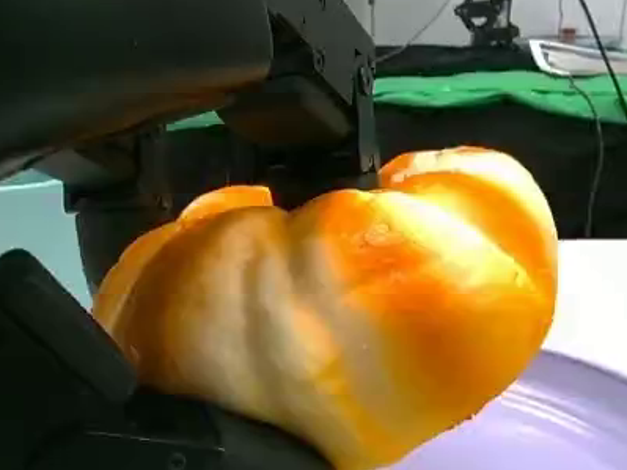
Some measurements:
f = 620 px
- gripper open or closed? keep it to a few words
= partly open, closed around an object
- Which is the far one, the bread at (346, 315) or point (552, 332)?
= point (552, 332)
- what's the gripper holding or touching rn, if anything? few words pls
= a golden-brown bread roll
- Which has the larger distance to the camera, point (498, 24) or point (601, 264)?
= point (498, 24)
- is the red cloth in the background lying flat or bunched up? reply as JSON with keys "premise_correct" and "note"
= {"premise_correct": false, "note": "the cloth in the background is green, not red; it looks a bit wrinkled"}
